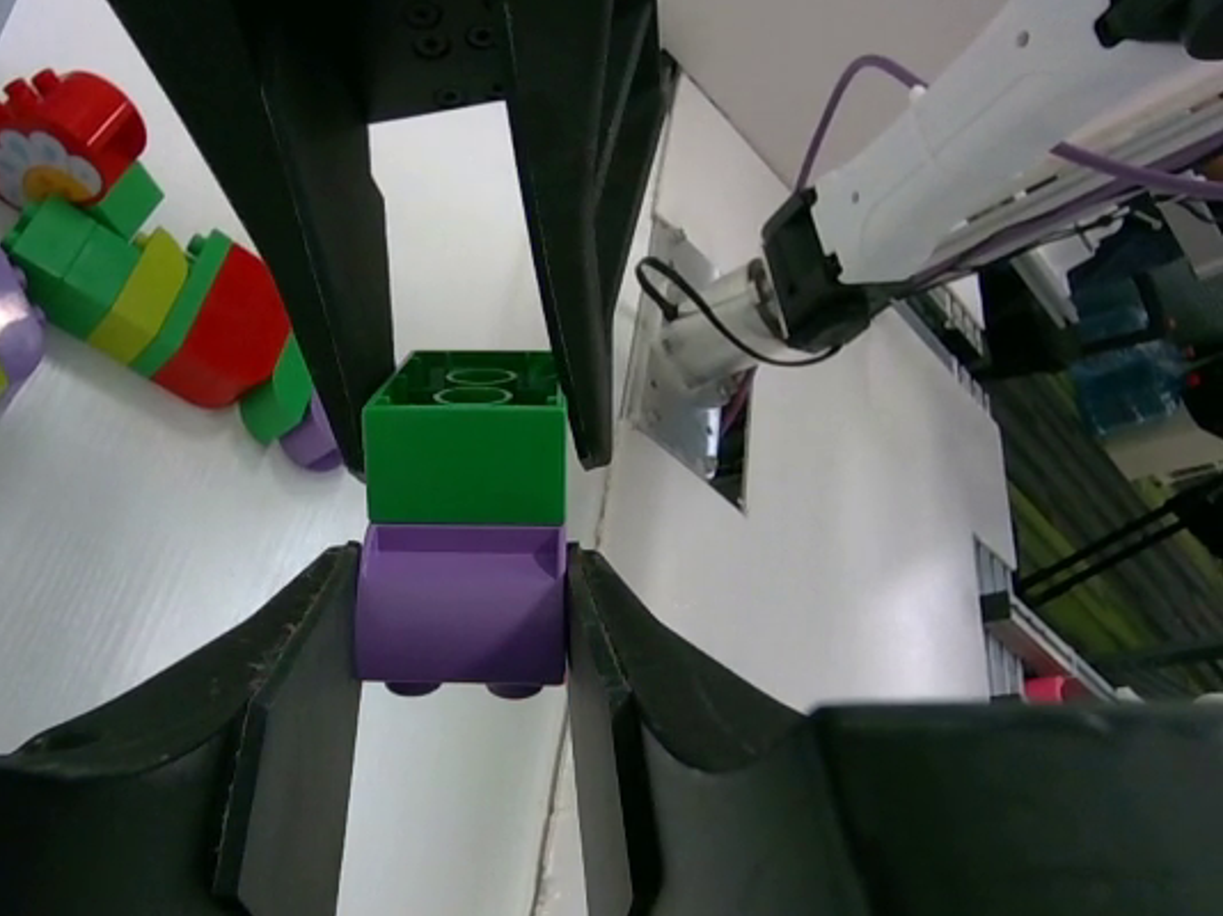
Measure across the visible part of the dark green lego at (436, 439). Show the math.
Physical size ≈ 3.1 cm
Edges: (365, 439), (564, 439)
Apparent size = 564 - 365 = 199 px
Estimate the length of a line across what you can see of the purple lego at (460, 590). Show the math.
Physical size ≈ 2.4 cm
Edges: (459, 680), (462, 526)
Apparent size = sqrt((462 - 459)^2 + (680 - 526)^2) = 154 px
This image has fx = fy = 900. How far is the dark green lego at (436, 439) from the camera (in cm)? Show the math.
Distance from the camera = focal length * physical size / apparent size = 900 * 3.1 / 199 = 14.0 cm
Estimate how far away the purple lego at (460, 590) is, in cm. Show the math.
Distance from the camera = focal length * physical size / apparent size = 900 * 2.4 / 154 = 14.0 cm
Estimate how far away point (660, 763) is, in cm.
6.4
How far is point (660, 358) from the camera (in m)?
0.628
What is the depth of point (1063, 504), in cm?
364.9
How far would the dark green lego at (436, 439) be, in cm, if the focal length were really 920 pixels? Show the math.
Distance from the camera = focal length * physical size / apparent size = 920 * 3.1 / 199 = 14.3 cm
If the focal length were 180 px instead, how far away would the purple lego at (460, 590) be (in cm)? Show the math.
Distance from the camera = focal length * physical size / apparent size = 180 * 2.4 / 154 = 2.8 cm
